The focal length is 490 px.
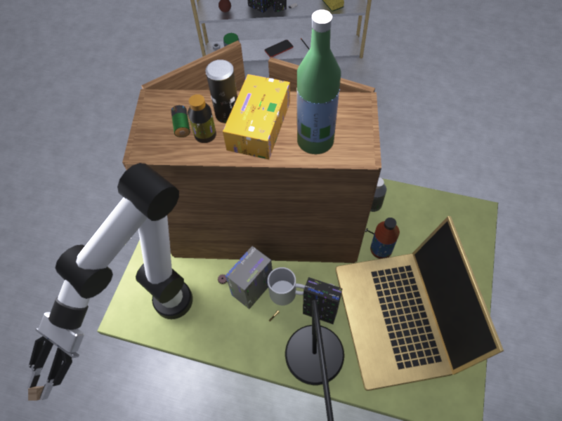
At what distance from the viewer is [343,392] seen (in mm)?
1195

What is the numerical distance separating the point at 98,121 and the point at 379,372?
2.042 metres

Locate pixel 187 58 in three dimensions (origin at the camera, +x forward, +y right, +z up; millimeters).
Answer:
(2811, -534, 873)

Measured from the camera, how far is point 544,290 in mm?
2064

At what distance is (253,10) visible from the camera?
2.549 meters

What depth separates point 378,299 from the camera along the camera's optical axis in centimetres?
129.6

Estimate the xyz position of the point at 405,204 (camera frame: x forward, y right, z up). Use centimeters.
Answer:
(145.2, 36.9, 1.8)

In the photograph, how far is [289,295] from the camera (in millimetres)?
1257

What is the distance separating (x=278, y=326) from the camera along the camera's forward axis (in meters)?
1.281

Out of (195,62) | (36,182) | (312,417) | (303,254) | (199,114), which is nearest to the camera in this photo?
(199,114)

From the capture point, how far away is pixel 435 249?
1250 mm

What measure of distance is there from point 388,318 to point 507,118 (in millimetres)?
1717

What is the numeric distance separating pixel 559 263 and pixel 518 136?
695 millimetres

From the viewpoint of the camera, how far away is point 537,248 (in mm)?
2162

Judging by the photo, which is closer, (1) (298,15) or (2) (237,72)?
(2) (237,72)

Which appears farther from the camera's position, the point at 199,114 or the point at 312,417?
the point at 312,417

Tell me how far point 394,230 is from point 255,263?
36.7cm
